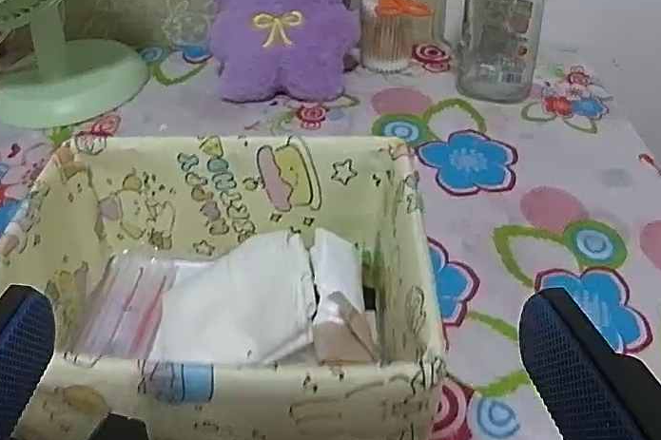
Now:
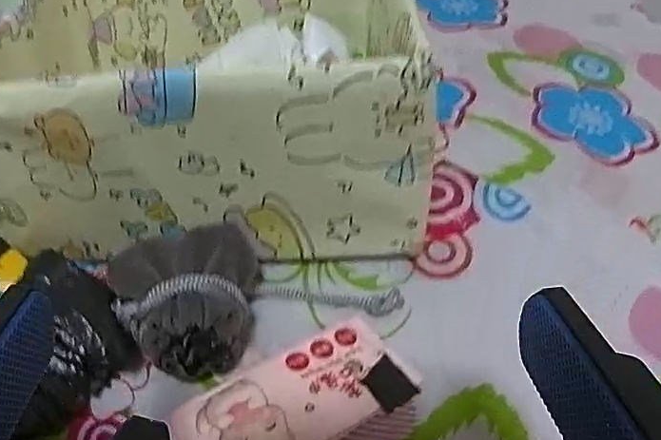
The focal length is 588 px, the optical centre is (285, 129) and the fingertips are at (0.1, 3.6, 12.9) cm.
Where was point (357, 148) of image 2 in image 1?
[362, 426]
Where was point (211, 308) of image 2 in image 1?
out of view
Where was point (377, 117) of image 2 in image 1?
[384, 409]
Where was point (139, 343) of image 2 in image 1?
out of view
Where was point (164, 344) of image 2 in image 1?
out of view
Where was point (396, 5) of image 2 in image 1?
[410, 262]
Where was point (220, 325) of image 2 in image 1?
out of view
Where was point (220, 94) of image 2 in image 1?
[237, 393]
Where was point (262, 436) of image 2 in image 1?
out of view
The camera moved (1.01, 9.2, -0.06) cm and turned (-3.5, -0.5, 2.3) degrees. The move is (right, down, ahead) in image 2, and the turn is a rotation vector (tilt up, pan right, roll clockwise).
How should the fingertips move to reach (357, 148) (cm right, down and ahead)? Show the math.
Same point in image 1: (362, 426)
Lens distortion: too large to triangulate
Estimated depth: about 20.7 cm
Right of the camera = (x - centre x) * depth / focal length = (357 - 285) * 20.7 / 588 = 2.5 cm
Down from the camera = (y - centre y) * depth / focal length = (148 - 129) * 20.7 / 588 = 0.7 cm
From the fingertips = (right, down, depth) - fingertips = (2.5, 0.7, 20.7) - (0.1, 3.6, 12.9) = (2.4, -2.9, 7.8) cm
Between the fingers? no
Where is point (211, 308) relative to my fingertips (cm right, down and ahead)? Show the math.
Same point in image 1: out of view, so can't triangulate
Estimated depth: about 19.5 cm
Right of the camera: about -2.5 cm
Down from the camera: about 6.2 cm
From the fingertips = (right, down, depth) - fingertips = (-2.5, 6.2, 19.5) - (0.1, 3.6, 12.9) = (-2.6, 2.6, 6.6) cm
Between the fingers? no
